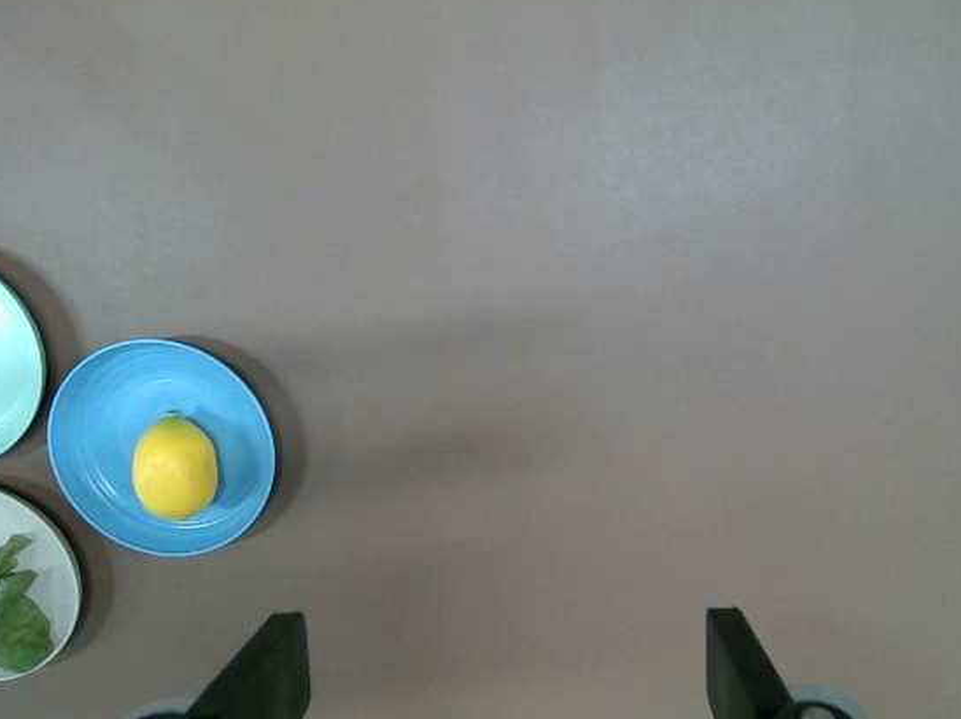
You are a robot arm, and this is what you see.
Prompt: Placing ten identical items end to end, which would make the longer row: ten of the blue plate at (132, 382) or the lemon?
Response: The blue plate.

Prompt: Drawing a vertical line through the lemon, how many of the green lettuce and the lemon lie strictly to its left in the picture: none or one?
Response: One.

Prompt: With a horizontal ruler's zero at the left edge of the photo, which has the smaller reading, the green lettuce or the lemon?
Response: The green lettuce.

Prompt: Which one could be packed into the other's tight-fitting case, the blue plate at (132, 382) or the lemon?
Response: The lemon.

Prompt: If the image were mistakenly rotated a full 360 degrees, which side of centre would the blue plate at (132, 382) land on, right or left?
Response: Left.

